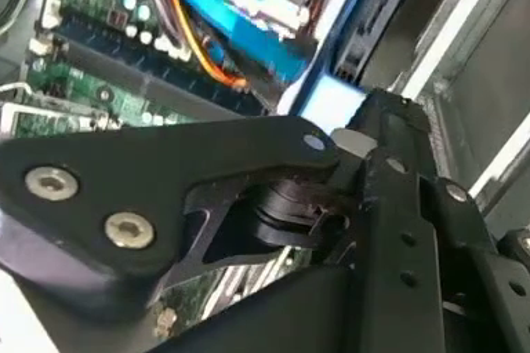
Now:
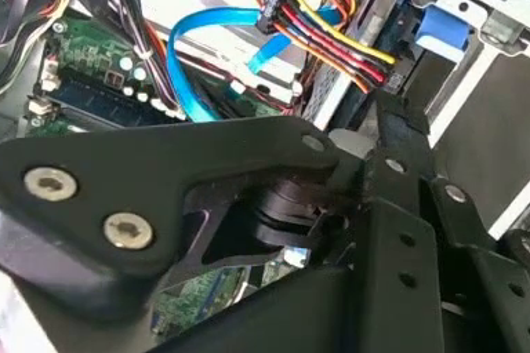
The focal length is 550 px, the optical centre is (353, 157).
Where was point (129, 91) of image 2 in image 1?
[132, 31]
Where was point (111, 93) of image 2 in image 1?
[113, 33]
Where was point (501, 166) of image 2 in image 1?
[519, 99]
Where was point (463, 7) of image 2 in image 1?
out of view
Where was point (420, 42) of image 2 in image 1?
out of view
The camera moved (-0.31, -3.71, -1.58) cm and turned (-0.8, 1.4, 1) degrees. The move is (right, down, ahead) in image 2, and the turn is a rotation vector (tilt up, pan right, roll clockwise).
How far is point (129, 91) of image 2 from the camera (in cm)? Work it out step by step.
Match in image 1: (132, 31)
Lens distortion: small
With the camera's turn undone = (132, 31) rotated by (0.8, -1.4, -1) degrees = (113, 26)
Parallax in y = 26 - 91 = -65 px
Pixels from centre = 26 - 157 = -131 px
Depth = (focal length · move down - pixels from centre · move ahead) / parallax = (550 · (-3.71) - (-131) · (-1.58)) / (-65) = (-2040.5 - 206.98) / (-65) = -2247.48 / (-65) = 34.6 cm
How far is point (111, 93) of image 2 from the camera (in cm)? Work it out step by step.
Match in image 1: (113, 33)
Lens distortion: small
With the camera's turn undone = (113, 33) rotated by (0.8, -1.4, -1) degrees = (94, 28)
Parallax in y = 28 - 93 = -65 px
Pixels from centre = 28 - 157 = -129 px
Depth = (focal length · move down - pixels from centre · move ahead) / parallax = (550 · (-3.71) - (-129) · (-1.58)) / (-65) = (-2040.5 - 203.82) / (-65) = -2244.32 / (-65) = 34.5 cm
